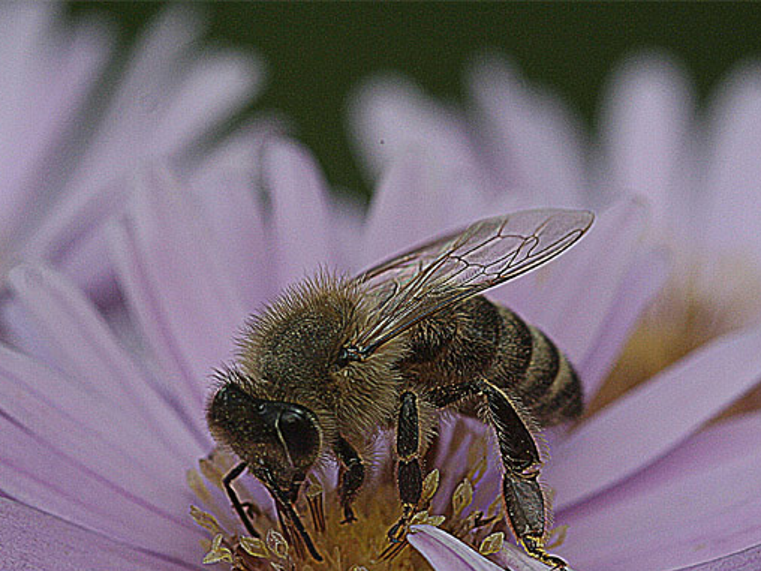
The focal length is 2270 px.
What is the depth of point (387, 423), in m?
0.067
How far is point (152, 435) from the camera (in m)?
0.071
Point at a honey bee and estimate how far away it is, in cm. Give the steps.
Pixel: (402, 372)
Edge pixels: (225, 444), (590, 222)
Size in pixels = sqrt((590 - 225)^2 + (444 - 222)^2) = 427 px
Real size ≈ 1.3 cm
Depth = focal length * real size / size in pixels = 2270 * 1.3 / 427 = 6.9 cm
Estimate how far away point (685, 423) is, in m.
0.071
